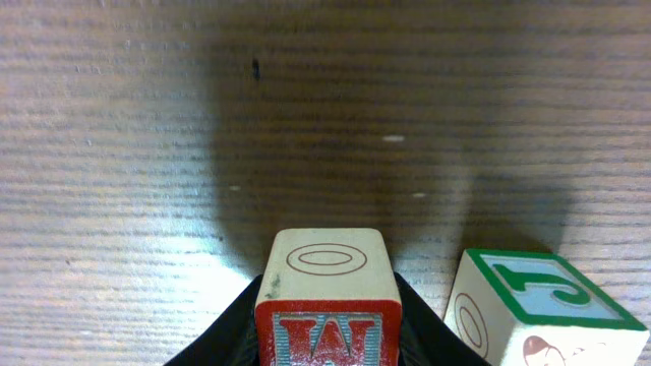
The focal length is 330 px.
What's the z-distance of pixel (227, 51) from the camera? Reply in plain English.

Maybe 78 millimetres.

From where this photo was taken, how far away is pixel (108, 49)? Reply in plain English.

Roughly 78 millimetres from the viewpoint.

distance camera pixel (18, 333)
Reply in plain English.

I'd say 108 millimetres.

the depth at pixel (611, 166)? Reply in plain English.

It's 88 millimetres away.

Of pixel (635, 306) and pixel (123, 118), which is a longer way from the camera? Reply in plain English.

Pixel (635, 306) sits farther back.

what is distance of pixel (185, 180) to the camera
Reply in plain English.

89 millimetres, roughly.

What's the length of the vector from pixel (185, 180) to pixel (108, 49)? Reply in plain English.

Somewhere around 36 millimetres.

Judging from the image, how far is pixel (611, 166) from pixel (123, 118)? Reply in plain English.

Somewhere around 129 millimetres.

